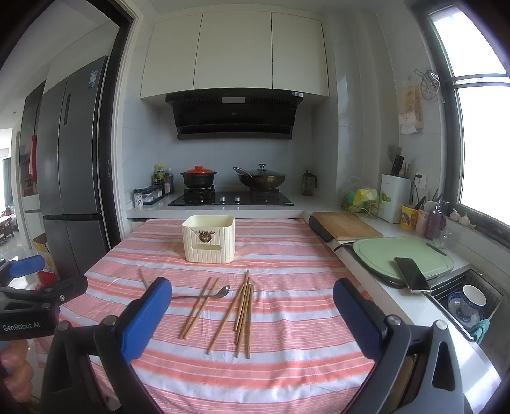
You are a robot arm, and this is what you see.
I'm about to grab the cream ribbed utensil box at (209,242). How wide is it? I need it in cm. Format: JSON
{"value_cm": 16.6}
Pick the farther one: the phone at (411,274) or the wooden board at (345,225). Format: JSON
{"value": "wooden board"}
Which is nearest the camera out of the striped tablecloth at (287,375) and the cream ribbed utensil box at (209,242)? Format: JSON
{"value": "striped tablecloth"}
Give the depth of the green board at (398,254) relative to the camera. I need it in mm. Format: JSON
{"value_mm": 491}
